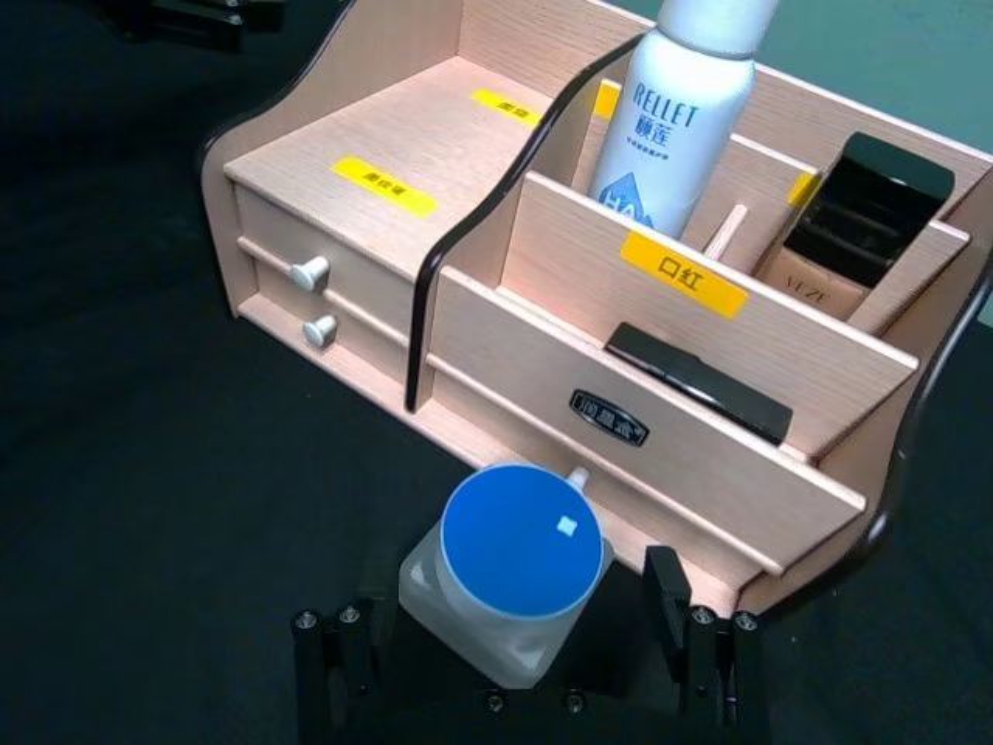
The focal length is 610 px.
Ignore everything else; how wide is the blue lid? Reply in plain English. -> My estimate is 52 millimeters.
